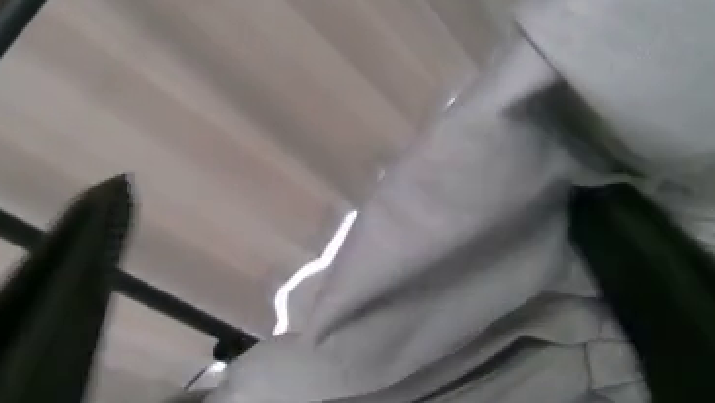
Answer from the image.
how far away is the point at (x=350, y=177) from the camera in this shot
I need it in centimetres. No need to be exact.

159 centimetres.

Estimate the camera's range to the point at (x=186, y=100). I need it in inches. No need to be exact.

49 inches.

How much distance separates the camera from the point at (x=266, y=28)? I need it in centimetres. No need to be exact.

128 centimetres.

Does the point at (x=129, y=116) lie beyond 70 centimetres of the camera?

Yes.

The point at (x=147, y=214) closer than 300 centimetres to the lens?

Yes.

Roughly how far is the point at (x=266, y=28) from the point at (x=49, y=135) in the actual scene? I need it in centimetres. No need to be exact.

47 centimetres.

